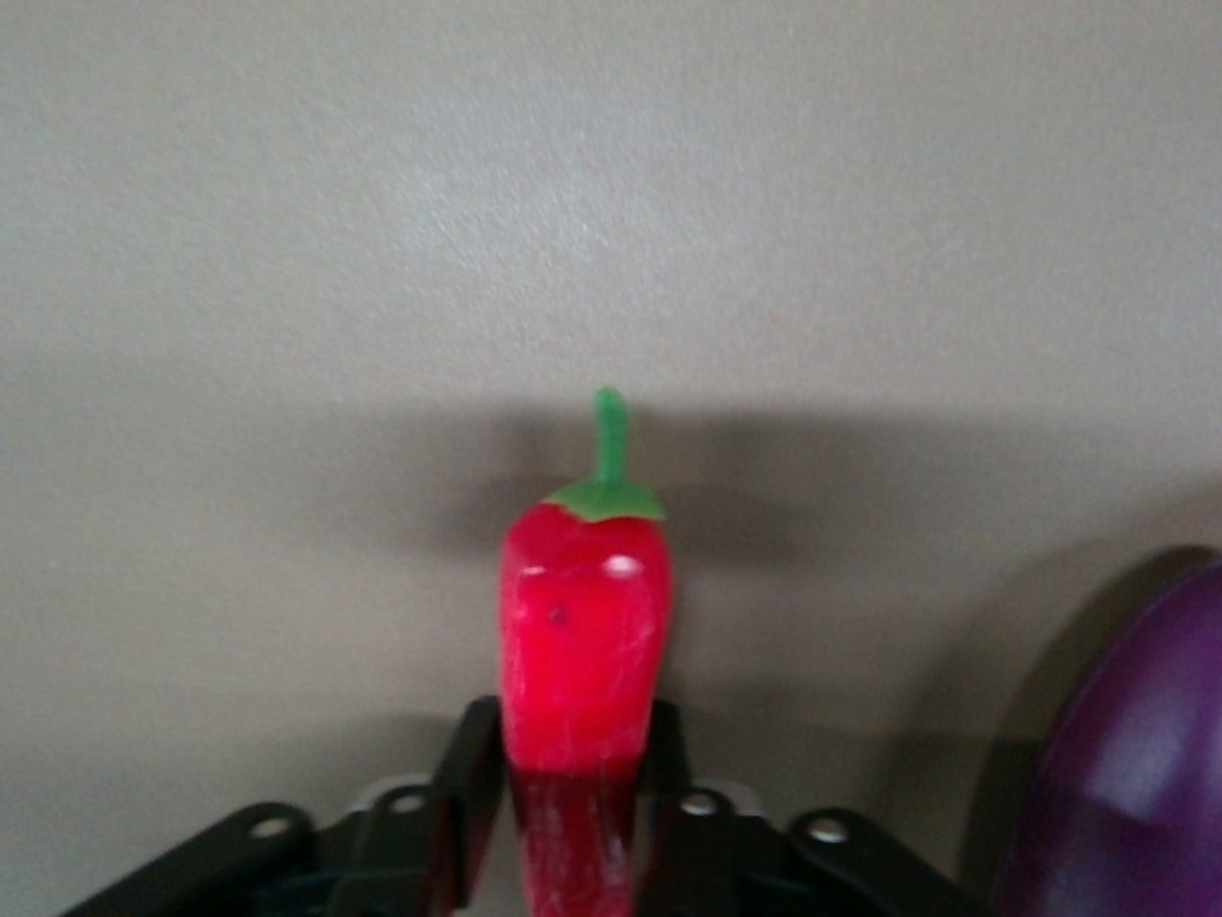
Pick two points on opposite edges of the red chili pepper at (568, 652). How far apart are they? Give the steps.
True size ≈ 2.7 cm
Edge pixels: (503, 652), (661, 652)
Size in the image = 661 − 503 = 158 px
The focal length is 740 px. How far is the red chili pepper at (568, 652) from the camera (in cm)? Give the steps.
Depth = focal length × true size ÷ size in the image = 740 × 2.7 ÷ 158 = 12.6 cm
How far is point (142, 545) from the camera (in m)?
0.16
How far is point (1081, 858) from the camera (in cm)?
13.0
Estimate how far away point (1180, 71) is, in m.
0.13
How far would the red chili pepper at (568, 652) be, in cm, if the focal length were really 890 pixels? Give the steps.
Depth = focal length × true size ÷ size in the image = 890 × 2.7 ÷ 158 = 15.2 cm
